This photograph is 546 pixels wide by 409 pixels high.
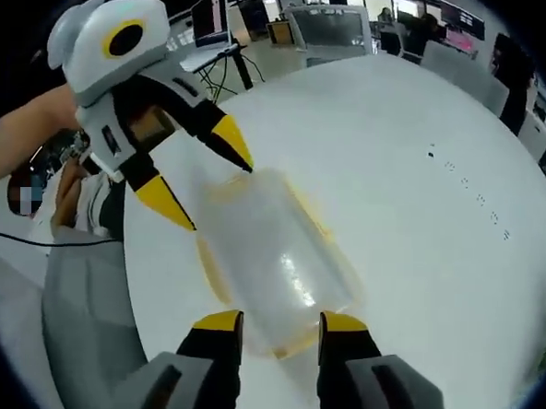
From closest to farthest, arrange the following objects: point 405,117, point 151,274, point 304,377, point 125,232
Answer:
1. point 304,377
2. point 151,274
3. point 405,117
4. point 125,232

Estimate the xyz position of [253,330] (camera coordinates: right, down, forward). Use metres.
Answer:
(-0.024, 0.144, 0.189)

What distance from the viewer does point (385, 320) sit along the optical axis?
15.7 cm

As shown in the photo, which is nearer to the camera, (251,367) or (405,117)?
(251,367)

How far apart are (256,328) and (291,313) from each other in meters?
0.045

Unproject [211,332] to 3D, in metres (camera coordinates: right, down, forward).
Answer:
(-0.028, 0.057, 0.070)

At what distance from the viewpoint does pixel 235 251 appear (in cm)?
24.8

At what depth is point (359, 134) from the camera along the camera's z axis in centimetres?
30.4

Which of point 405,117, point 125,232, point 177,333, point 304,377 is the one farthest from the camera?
point 125,232

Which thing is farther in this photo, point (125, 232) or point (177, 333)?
point (125, 232)

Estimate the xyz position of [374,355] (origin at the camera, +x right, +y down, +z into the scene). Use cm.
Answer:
(4.1, 6.0, 5.3)

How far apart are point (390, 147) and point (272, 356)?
0.345 metres

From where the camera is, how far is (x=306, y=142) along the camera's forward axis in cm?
32.2

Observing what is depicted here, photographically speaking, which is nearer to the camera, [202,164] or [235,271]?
[235,271]

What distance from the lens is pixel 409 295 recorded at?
0.161 m

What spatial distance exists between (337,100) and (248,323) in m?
0.448

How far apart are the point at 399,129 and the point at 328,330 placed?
0.361 metres

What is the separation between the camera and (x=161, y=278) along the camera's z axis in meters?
0.255

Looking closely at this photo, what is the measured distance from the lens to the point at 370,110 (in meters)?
0.335

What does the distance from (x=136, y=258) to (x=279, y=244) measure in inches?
10.95

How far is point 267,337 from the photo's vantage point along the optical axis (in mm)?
180

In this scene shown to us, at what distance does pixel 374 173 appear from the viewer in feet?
0.835

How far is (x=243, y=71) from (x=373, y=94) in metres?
0.541
